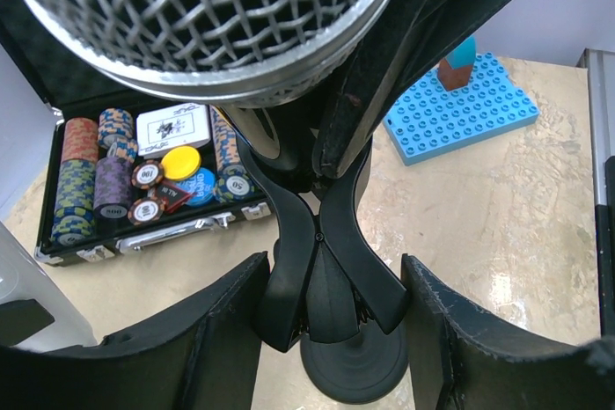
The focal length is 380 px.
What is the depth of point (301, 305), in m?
0.122
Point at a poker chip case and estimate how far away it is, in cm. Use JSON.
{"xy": [75, 89], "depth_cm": 49.3}
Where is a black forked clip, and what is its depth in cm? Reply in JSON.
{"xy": [333, 287], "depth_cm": 12.3}
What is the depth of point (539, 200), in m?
0.450
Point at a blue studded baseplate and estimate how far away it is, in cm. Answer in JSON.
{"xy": [440, 120], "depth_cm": 49.2}
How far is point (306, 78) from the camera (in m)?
0.068
